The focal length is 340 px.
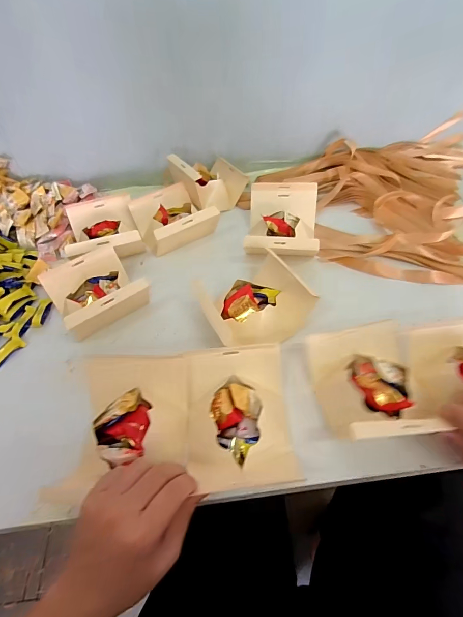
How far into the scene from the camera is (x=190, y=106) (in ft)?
2.426

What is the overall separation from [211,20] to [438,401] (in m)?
0.753

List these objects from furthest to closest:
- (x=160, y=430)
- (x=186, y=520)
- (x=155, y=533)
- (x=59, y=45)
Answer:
(x=59, y=45), (x=160, y=430), (x=186, y=520), (x=155, y=533)

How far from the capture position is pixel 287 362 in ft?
1.576

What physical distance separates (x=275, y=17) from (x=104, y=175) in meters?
0.473

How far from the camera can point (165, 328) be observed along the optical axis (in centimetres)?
54.9

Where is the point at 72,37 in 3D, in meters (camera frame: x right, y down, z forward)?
(-0.294, -0.501, 0.636)

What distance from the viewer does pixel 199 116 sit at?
2.466 feet

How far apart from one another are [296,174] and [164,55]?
1.170 ft

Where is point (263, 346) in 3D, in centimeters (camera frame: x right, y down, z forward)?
(4.2, 5.0, 45.2)

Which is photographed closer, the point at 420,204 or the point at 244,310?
the point at 244,310

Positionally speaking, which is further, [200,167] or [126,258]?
[200,167]

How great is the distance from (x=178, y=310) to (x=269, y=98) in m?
0.524

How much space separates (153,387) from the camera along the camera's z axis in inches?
17.40

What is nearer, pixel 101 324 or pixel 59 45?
pixel 101 324

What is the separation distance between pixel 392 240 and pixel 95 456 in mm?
568

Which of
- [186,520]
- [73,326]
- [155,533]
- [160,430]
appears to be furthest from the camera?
[73,326]

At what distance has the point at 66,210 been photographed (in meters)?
0.677

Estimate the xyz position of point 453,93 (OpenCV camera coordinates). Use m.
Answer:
(0.593, -0.576, 0.922)

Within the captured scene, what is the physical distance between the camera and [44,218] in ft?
2.332

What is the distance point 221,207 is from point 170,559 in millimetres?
611

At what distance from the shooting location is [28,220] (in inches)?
27.40

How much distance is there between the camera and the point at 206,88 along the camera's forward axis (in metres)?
0.723
